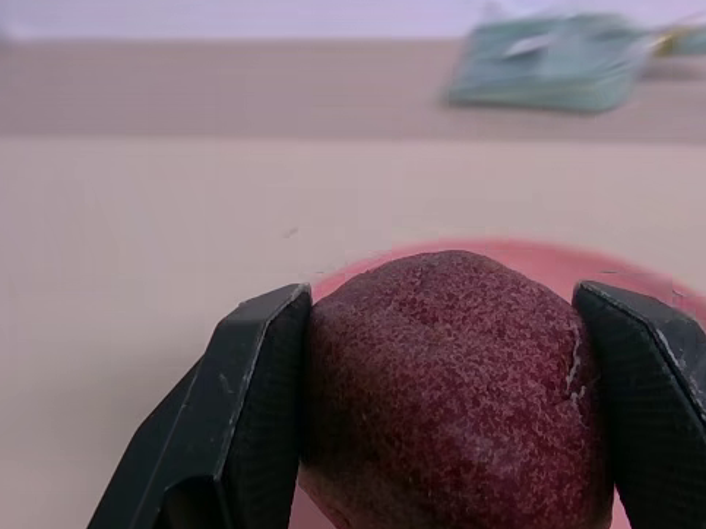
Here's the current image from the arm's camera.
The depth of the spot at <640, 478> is 73 millimetres.
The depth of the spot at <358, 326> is 88 millimetres.
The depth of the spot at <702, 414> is 61 millimetres.
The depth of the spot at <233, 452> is 64 millimetres.
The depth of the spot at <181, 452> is 64 millimetres.
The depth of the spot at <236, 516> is 65 millimetres.
